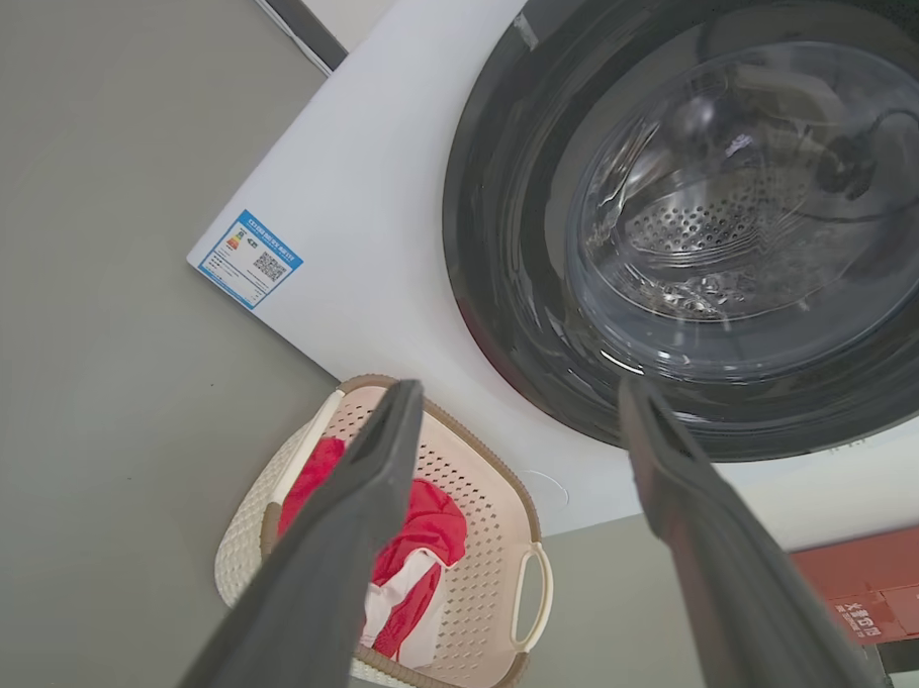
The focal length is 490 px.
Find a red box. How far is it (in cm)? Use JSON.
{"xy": [895, 588], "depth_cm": 123.0}
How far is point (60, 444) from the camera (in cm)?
37.3
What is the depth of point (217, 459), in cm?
45.5
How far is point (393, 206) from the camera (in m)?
0.44
